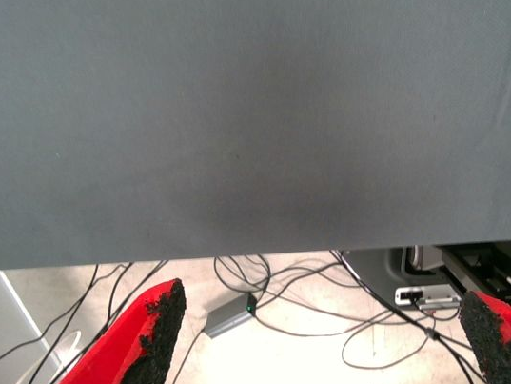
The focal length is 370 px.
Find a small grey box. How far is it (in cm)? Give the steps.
Location: (231, 315)
Edge pixels: (203, 330), (257, 300)
Size in the image = √((257 − 203)² + (330 − 300)²) = 62 px
Actual size ≈ 23.9 cm
Distance from the camera = focal length × actual size / size in the image = 370 × 23.9 / 62 = 142.6 cm
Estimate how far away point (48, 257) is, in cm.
22.5
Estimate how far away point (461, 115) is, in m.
0.178
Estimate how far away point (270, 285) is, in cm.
136.9
